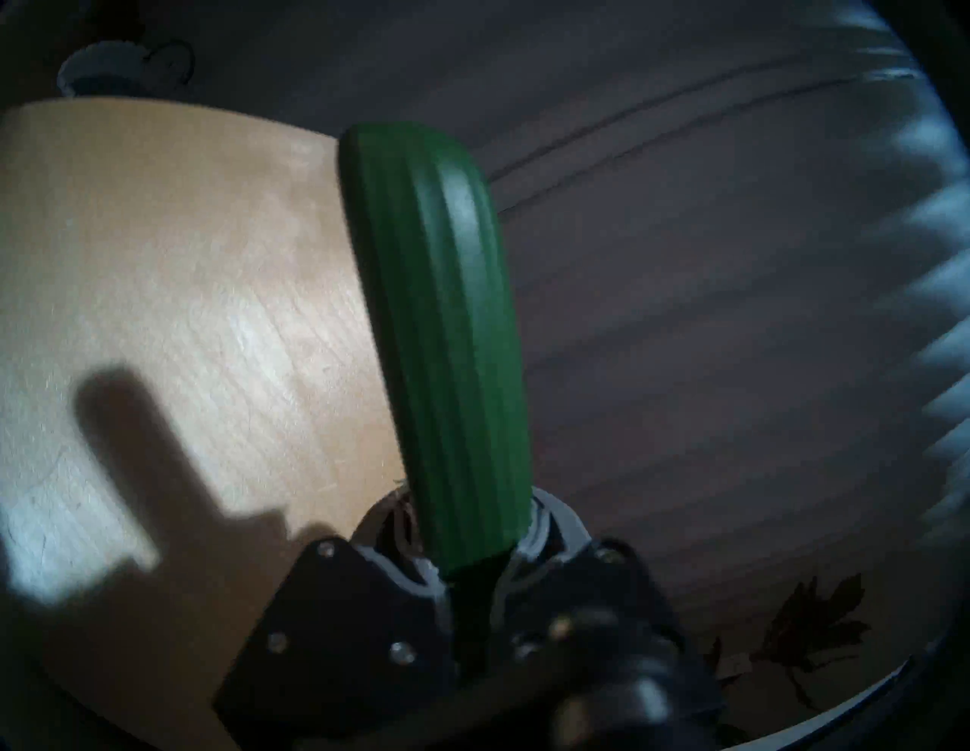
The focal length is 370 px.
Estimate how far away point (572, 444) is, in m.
1.150
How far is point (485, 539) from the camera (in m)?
0.081
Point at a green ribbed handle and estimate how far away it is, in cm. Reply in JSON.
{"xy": [422, 223], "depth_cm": 6.1}
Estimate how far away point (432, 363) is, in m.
0.067
